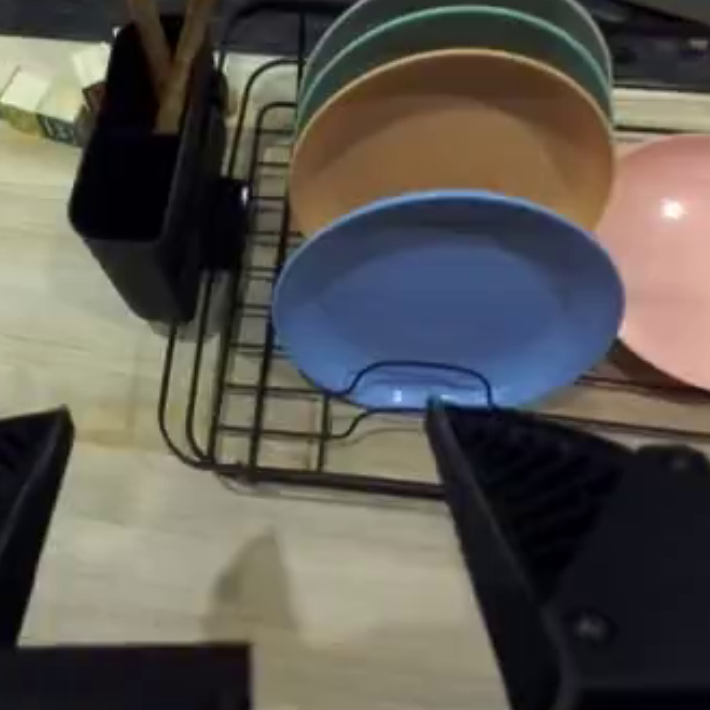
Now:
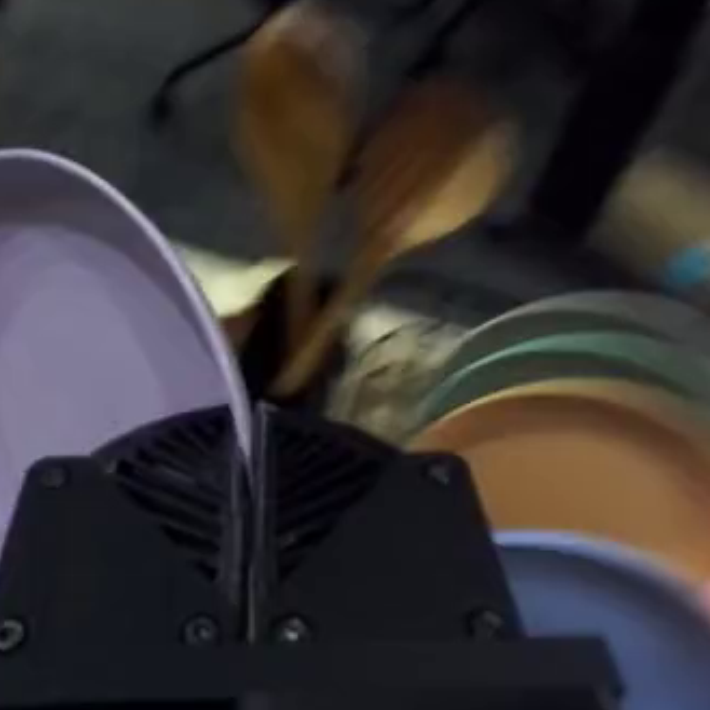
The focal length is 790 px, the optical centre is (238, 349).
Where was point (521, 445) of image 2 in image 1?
[402, 131]
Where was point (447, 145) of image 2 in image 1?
out of view
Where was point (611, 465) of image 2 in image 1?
[491, 128]
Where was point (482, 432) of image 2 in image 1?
[362, 126]
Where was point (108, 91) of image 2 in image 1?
out of view
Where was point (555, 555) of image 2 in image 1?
[435, 216]
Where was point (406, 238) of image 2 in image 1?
out of view
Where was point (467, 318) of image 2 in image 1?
hidden
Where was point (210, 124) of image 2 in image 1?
out of view
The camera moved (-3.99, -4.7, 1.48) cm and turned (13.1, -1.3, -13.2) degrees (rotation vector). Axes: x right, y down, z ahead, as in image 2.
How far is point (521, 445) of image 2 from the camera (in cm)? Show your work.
In image 1: (402, 131)
Lens distortion: small
Without the rotation = (402, 131) rotated by (-13.1, 1.3, 13.2) degrees = (439, 358)
Disparity in y = 358 − 445 = -87 px
Pixels from centre = 358 − 349 = 9 px
Depth = (focal length × move down − pixels from centre × move ahead) ÷ disparity = (790 × (-4.7) − 9 × 1.48) ÷ (-87) = (-3713 − 13.32) ÷ (-87) = -3726.32 ÷ (-87) = 42.8 cm
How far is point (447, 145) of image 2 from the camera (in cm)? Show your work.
In image 1: out of view, so can't triangulate
Depth ≈ 38.1 cm
